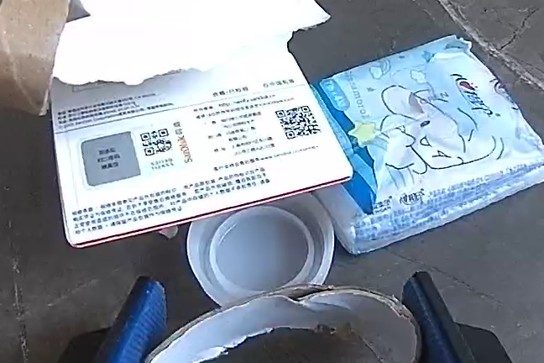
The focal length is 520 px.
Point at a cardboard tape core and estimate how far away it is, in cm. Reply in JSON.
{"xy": [28, 37], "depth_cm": 10.0}
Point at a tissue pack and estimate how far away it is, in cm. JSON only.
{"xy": [433, 136], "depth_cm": 14.7}
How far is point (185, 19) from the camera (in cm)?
12.9
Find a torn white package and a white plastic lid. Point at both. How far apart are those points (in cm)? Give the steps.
Torn white package: at (200, 136), depth: about 13.4 cm
White plastic lid: at (261, 249), depth: about 14.4 cm
Gap across the image: about 3.5 cm
Depth gap = 14.4 - 13.4 = 1.0 cm
Straight-line distance = sqrt(gap across the image^2 + depth gap^2) = sqrt(3.5^2 + 1.0^2) = 3.6 cm
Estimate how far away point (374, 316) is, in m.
0.117
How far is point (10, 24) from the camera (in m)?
0.098
